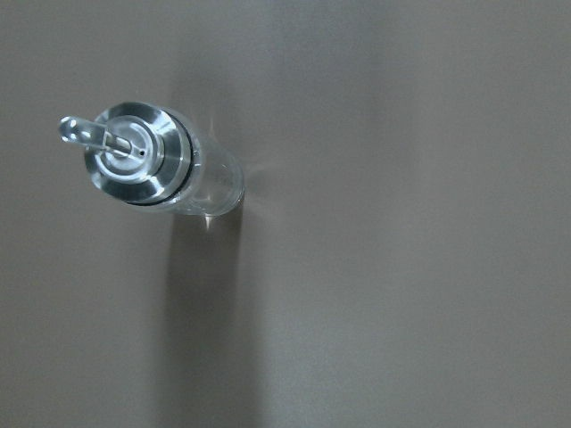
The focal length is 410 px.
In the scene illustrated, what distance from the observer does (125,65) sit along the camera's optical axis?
375 mm

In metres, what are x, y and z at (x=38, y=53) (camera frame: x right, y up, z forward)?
(-0.228, 0.146, 0.378)

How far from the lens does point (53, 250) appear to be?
377mm

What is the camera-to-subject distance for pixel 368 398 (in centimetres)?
36.4

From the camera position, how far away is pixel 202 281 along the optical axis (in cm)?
37.1

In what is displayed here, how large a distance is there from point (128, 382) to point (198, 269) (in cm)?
12.1

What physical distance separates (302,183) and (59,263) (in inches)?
9.18

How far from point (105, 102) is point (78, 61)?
4.6cm

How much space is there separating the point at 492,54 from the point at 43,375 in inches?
19.55

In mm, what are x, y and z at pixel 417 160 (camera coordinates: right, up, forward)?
(115, 46, 363)

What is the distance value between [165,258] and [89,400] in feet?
0.486

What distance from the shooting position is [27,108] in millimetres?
378

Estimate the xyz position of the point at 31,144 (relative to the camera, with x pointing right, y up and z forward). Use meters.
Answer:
(-0.234, 0.063, 0.378)

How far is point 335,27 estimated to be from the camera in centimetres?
36.7

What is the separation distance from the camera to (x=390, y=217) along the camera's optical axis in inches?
14.34

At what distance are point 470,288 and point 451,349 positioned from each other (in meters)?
0.056

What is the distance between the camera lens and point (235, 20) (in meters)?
0.371

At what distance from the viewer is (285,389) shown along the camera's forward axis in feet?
1.205
